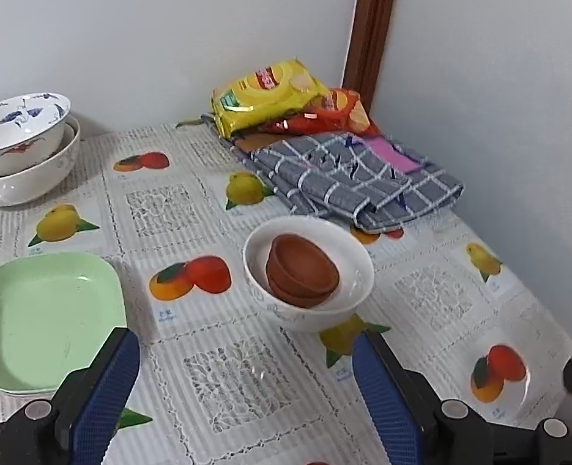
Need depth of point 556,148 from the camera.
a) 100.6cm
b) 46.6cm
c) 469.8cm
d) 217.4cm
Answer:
b
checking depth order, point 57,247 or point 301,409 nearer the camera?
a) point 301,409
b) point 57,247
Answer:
a
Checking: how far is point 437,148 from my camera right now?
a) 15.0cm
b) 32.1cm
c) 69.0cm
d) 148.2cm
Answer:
c
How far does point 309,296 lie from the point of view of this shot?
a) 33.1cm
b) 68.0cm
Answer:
a
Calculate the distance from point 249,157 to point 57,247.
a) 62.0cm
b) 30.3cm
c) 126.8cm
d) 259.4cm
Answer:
b
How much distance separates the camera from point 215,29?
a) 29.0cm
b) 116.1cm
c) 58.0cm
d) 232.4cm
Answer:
c
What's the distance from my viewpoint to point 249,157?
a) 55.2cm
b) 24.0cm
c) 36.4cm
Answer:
a
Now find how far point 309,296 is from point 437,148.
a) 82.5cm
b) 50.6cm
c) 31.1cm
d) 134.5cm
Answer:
b
